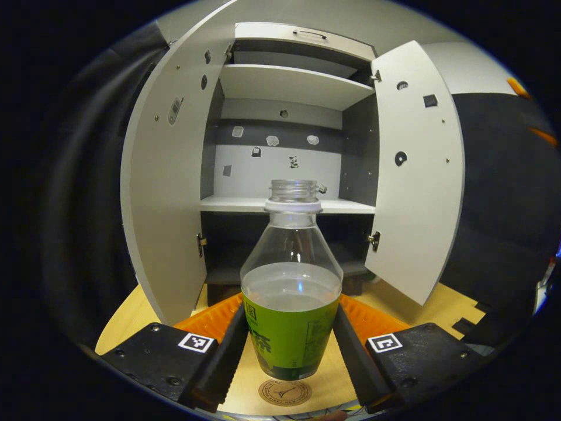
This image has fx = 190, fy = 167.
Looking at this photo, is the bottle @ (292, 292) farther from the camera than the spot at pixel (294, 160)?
No
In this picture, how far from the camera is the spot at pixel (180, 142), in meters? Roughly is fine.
Approx. 0.24 m
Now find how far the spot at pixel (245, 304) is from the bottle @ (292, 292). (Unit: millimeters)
Approx. 37 mm
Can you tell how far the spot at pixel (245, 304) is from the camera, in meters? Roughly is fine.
Approx. 0.10 m
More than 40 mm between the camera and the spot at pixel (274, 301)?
Yes
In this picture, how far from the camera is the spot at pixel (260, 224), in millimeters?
Approx. 664 mm
